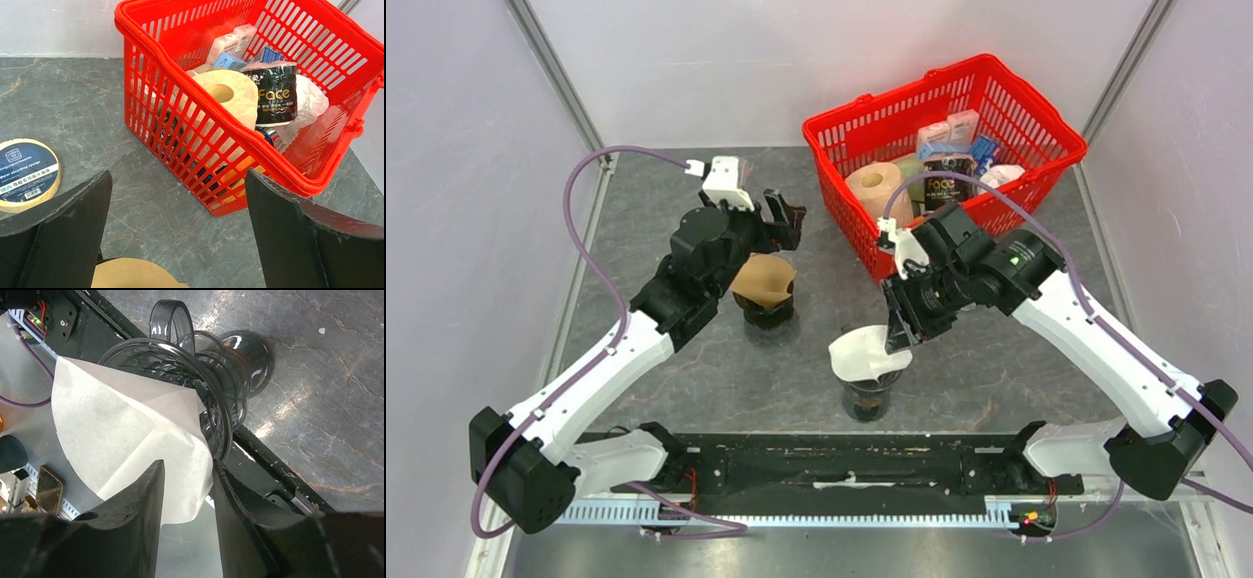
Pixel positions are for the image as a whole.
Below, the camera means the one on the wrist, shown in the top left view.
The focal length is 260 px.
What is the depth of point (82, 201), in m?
0.103
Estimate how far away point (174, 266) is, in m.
0.406
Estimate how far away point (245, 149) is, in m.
0.278
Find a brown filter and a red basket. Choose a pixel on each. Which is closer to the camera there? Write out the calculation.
Brown filter: pixel (129, 275), depth ~ 21.2 cm
Red basket: pixel (307, 180), depth ~ 25.5 cm
Depths: 21.2 < 25.5
Closer to the camera: brown filter
